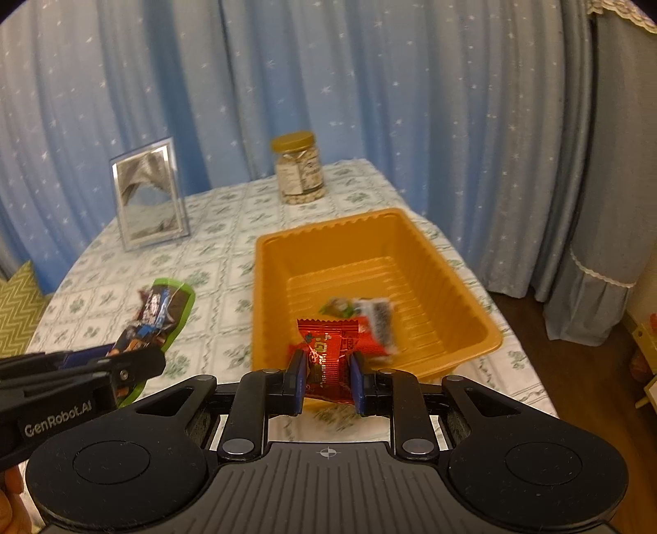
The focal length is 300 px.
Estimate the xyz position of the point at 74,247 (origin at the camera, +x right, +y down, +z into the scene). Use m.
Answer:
(-0.952, -0.137, 0.869)

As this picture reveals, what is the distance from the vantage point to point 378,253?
1.455 feet

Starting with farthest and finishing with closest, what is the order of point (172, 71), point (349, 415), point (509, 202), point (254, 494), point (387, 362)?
point (509, 202), point (172, 71), point (387, 362), point (349, 415), point (254, 494)

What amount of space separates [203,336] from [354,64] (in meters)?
0.746

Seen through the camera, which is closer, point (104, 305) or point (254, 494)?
point (254, 494)

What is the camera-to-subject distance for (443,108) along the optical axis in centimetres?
76.5

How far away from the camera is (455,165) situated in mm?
849

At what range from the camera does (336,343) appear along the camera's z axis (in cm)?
14.2

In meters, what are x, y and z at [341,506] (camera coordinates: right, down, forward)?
(0.002, 0.037, 0.042)

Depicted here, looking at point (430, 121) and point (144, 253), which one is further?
point (430, 121)

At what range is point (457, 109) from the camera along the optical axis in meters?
0.730

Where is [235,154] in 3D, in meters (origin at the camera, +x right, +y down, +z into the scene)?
(-0.253, -0.357, 0.771)

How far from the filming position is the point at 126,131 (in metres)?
0.695

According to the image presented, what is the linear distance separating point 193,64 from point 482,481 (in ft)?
2.894

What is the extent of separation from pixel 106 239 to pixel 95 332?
0.404 metres

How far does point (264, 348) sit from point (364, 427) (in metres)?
0.115

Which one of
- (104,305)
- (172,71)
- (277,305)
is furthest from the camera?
(172,71)

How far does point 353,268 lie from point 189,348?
0.249 m

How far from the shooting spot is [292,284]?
43.1 cm

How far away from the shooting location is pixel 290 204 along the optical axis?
63.1 cm

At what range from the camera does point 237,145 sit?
2.504 feet

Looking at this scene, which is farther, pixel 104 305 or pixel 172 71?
pixel 172 71

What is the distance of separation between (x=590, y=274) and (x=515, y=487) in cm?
126.4
